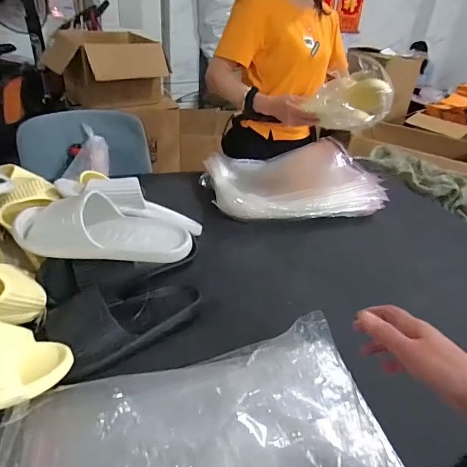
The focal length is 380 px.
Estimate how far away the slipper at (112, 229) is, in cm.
60.8
